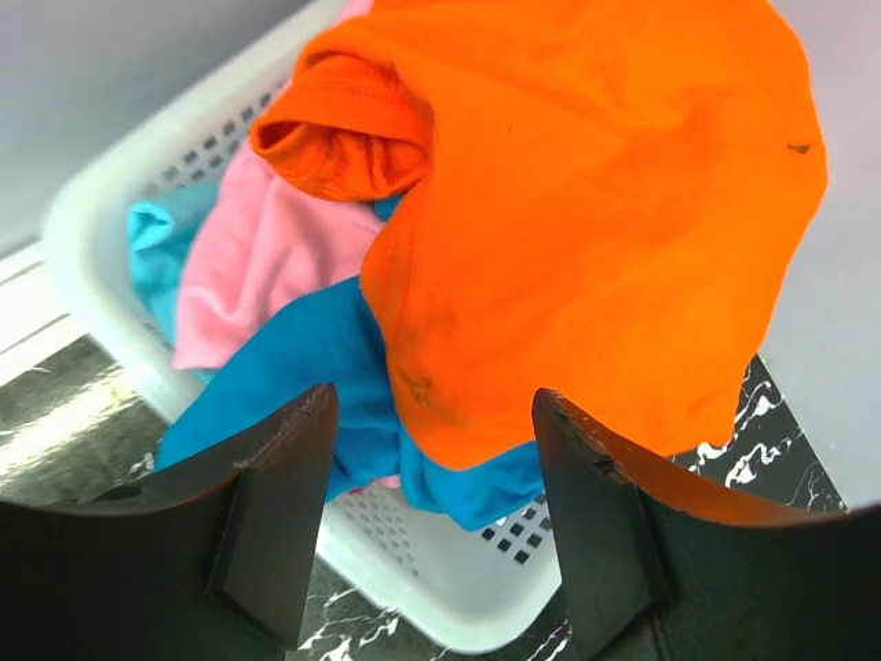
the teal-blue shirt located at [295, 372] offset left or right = 0.053 m to the left
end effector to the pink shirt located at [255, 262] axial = 0.071 m
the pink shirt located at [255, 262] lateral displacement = 0.070 m to the left
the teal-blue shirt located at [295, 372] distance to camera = 0.200 m
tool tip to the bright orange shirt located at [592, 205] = 0.105 m
